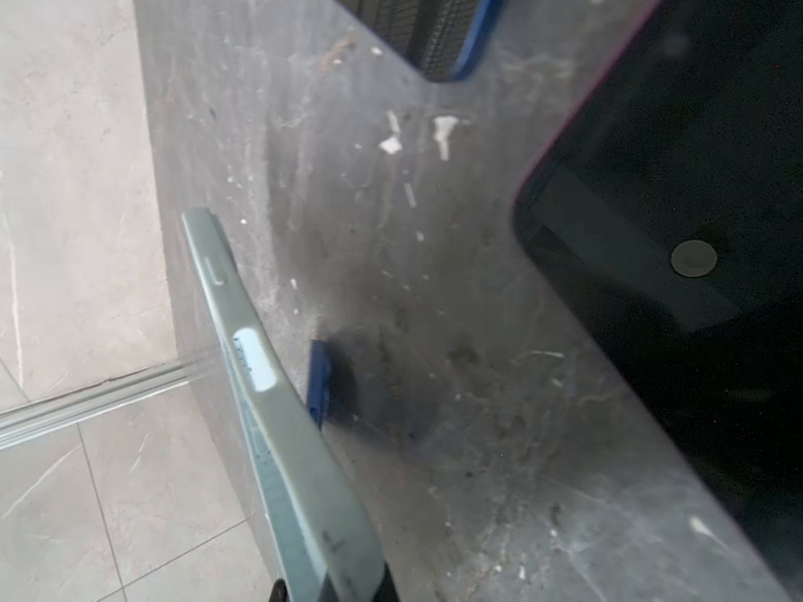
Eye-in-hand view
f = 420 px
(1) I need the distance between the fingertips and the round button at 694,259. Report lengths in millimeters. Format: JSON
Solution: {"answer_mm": 90}
